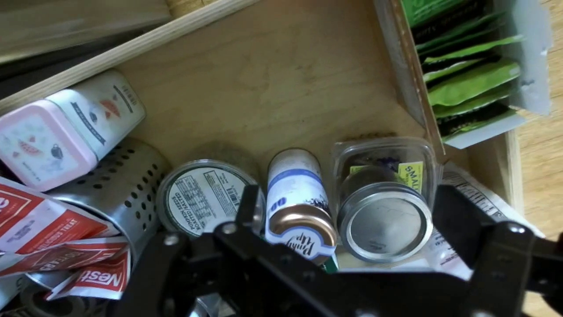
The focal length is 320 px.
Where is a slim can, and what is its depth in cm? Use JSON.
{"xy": [292, 185], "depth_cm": 32.5}
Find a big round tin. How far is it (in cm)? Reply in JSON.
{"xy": [204, 197], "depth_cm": 35.1}
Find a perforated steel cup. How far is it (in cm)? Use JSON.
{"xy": [140, 189], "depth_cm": 33.0}
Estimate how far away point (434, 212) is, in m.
0.159
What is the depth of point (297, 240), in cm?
28.8
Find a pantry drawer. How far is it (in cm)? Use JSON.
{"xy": [268, 75], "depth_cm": 36.2}
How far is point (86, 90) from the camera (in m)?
0.286
